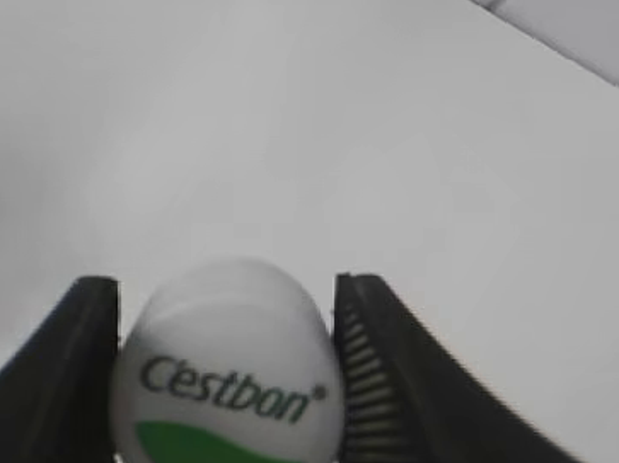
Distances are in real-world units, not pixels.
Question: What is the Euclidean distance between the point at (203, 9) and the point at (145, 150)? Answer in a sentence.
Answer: Measured in 3D, the distance from the point at (203, 9) to the point at (145, 150) is 4.3 in.

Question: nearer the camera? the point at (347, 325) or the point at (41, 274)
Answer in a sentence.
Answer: For the point at (347, 325) versus the point at (41, 274), closer to the camera is the point at (347, 325).

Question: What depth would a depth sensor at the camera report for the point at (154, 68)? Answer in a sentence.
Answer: In camera coordinates, the point at (154, 68) has a depth of 20.8 in.

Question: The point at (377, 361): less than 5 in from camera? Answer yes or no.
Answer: Yes

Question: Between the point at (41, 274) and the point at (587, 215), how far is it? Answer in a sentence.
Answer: In the real scene, the point at (587, 215) and the point at (41, 274) are separated by 14.1 in, point to point.

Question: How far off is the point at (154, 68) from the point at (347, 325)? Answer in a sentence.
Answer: The straight-line distance between the point at (347, 325) and the point at (154, 68) is 17.6 in.

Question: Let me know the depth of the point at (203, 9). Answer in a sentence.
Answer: From the look of it, the point at (203, 9) is 21.5 in from the camera.

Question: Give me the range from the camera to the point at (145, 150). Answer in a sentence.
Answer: The z-distance from the camera to the point at (145, 150) is 20.3 in.

